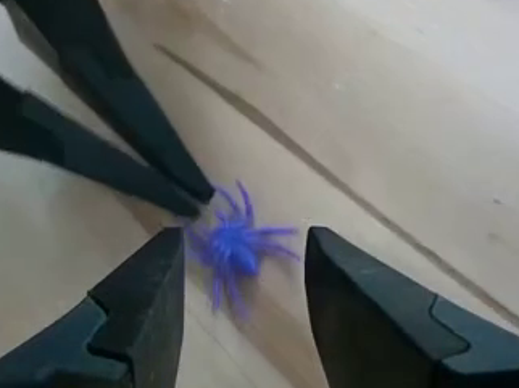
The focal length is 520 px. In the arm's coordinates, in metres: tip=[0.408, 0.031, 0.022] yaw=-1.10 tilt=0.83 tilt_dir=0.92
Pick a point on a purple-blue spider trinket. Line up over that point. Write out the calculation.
Purple-blue spider trinket: pixel (234, 247)
Going straight down, the gripper lands at: (295, 278)
Gap right in the picture ≈ -0.016 m
Gap up in the picture ≈ 0.009 m
Picture right, in the arm's axes = (cos(yaw), sin(yaw)) = (cos(-1.10), sin(-1.10)) = (0.454, -0.891)
Picture up, in the arm's axes = (-sin(yaw), cos(yaw)) = (0.891, 0.454)
Move = gap right × picture right + gap up × picture up = -0.016 × (0.454, -0.891) + 0.009 × (0.891, 0.454) = (0.001, 0.018) m
Target = tip + move = (0.408, 0.031) + (0.001, 0.018) = (0.409, 0.049) m
Length of the move = √(0.001² + 0.018²) = 0.018 m
Lined up to begin with (within 0.02 m)? 0.018 < 0.02, so yes
